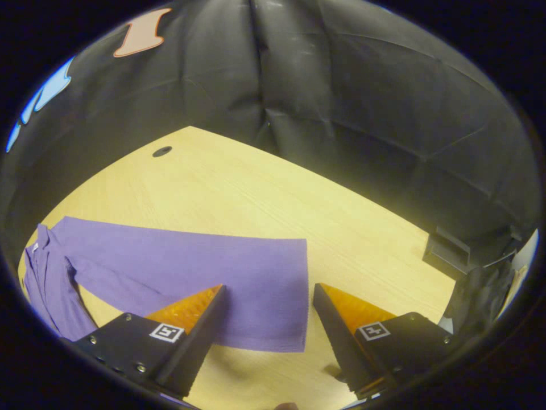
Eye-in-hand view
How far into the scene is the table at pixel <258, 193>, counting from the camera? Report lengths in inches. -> 8.9 in
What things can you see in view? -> Purple garment, wooden table, black curtain, gripper fingers, dark box-like object
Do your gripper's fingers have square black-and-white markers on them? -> Yes, one on each.
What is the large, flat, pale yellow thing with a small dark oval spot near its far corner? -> It is a table with a light wood surface.
